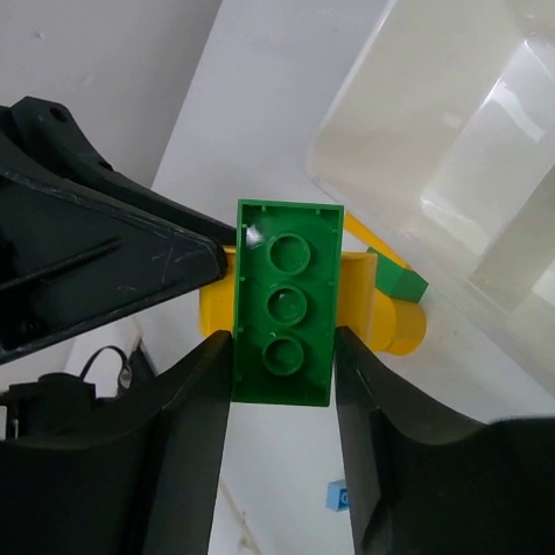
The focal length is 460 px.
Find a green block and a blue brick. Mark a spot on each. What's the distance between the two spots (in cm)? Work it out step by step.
Green block: pixel (288, 264), depth ≈ 14.1 cm
Blue brick: pixel (337, 501), depth ≈ 29.7 cm
Difference across the image ≈ 15.2 cm
Depth difference = 29.7 - 14.1 = 15.6 cm
Total distance = √(difference across the image² + depth difference²) = √(15.2² + 15.6²) = 21.8 cm
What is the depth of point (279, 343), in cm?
14.2
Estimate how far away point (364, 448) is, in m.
0.079
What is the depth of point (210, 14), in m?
0.639
